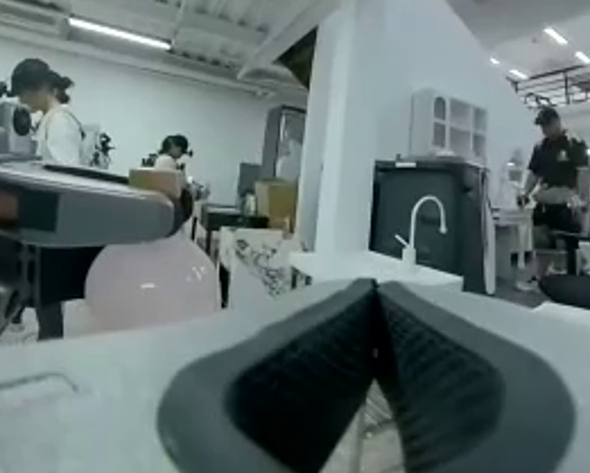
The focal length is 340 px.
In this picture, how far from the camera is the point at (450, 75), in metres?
Approx. 3.62 m
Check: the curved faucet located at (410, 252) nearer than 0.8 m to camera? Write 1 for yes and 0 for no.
0
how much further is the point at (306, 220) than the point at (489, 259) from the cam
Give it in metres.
Approx. 1.06 m
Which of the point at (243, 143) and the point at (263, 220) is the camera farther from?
The point at (243, 143)
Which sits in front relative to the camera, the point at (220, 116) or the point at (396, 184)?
The point at (396, 184)
